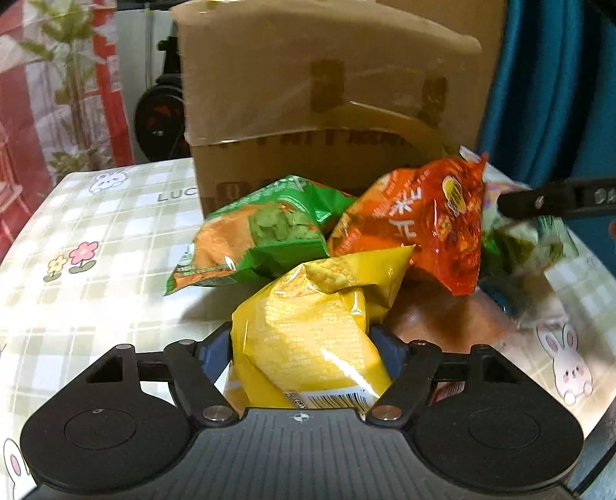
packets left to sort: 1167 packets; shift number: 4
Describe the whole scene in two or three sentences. A black two-fingered gripper is around a shiny yellow packet on a table with a decorated cloth. More colourful packets, including green and orange-red ones, lie behind it in front of a large cardboard box. A blue curtain hangs at the right, and a dark wheel is visible in the background at the left.
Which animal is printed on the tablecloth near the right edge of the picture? A white rabbit
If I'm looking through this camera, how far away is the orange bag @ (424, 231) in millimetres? 156 millimeters.
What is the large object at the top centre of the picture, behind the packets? A cardboard box
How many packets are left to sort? 1167 packets
